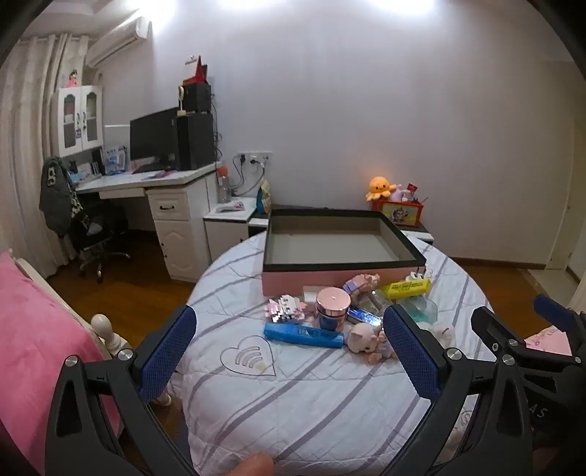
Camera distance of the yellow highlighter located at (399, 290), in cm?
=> The yellow highlighter located at (399, 290) sits about 30.2 cm away.
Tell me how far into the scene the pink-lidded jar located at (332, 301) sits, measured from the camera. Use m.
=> I'd estimate 0.272 m.
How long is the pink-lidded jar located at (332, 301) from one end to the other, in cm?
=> Best guess, 5.7 cm.
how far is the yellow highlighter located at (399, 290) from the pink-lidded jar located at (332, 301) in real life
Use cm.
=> Looks like 11.5 cm.
